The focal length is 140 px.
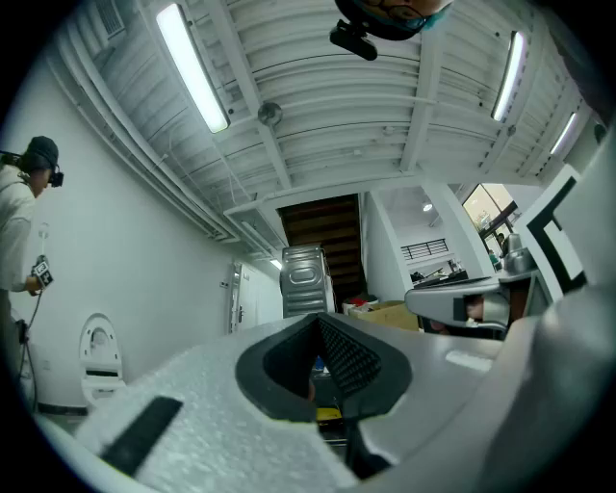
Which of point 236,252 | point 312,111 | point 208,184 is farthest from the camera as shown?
point 236,252

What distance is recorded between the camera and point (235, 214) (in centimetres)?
220.5

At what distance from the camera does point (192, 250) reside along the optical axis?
182.6 centimetres

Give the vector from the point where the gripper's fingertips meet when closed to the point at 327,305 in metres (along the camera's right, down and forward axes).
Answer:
(0.138, 0.561, 1.265)

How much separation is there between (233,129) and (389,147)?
1.812 metres

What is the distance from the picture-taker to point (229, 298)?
7.910ft

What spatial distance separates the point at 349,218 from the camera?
224.6cm

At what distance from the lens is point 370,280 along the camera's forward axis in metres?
2.662

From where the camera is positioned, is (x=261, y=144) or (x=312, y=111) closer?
(x=312, y=111)

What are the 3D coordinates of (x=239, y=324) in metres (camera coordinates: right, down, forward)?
(-1.362, 1.503, 2.321)

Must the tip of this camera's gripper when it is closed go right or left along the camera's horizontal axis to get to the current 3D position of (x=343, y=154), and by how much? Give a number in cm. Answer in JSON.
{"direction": "right", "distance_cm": 35.8}

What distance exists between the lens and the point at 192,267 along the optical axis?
1.762 metres

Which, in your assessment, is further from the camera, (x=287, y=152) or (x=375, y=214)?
(x=375, y=214)

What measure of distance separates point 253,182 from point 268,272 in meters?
2.973

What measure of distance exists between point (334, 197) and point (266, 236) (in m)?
1.642

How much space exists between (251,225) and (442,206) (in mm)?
2783

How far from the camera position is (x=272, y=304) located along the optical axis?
3.854 m

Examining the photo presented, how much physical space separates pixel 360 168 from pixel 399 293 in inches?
64.51

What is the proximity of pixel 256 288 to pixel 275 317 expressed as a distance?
3.916ft

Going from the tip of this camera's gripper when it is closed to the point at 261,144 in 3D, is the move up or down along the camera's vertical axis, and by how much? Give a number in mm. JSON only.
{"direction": "up", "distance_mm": 1152}

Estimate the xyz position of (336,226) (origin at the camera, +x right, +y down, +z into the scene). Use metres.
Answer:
(0.390, -0.284, 2.398)

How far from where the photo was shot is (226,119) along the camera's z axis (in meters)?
0.854

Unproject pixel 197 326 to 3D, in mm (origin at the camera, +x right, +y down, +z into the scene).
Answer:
(-1631, 1180, 1582)

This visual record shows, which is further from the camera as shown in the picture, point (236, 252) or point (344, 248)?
point (236, 252)

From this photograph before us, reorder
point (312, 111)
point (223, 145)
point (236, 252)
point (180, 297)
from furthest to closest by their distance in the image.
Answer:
point (236, 252) → point (180, 297) → point (223, 145) → point (312, 111)

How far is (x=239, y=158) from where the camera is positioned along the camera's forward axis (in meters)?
1.486

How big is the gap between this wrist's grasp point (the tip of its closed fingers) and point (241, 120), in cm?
153.5
